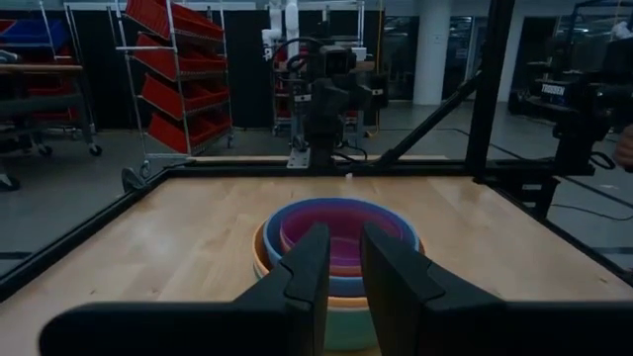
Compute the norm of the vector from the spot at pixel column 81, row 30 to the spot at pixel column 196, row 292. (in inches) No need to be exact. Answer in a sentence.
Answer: In the real scene, the spot at pixel column 81, row 30 and the spot at pixel column 196, row 292 are separated by 216 in, point to point.
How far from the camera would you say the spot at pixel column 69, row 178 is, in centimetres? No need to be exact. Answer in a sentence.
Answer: The spot at pixel column 69, row 178 sits 301 cm from the camera.
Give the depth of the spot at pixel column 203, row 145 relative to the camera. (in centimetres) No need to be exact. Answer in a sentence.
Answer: Relative to the camera, the spot at pixel column 203, row 145 sits at a depth of 336 cm.
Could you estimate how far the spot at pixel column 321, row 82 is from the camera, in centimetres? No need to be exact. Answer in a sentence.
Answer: The spot at pixel column 321, row 82 appears at a camera distance of 54 cm.
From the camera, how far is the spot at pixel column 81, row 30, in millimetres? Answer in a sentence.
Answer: The distance from the camera to the spot at pixel column 81, row 30 is 4338 mm.
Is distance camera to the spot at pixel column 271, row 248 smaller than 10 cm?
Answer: no
